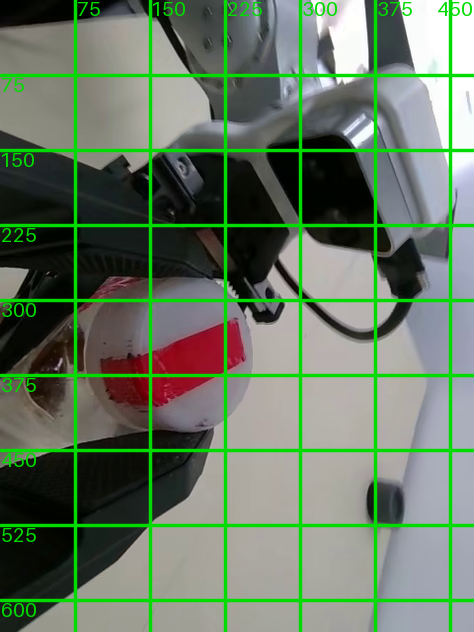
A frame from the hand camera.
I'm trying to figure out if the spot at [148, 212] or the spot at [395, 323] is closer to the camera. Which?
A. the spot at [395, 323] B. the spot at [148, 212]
B.
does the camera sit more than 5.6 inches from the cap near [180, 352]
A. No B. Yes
A.
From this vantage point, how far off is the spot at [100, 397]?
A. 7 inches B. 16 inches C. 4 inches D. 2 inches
C.
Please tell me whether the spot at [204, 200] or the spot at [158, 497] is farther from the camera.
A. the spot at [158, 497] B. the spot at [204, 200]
B.
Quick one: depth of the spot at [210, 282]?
4 inches
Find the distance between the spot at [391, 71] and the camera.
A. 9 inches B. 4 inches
B.
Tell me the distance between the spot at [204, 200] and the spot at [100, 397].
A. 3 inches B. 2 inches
A.
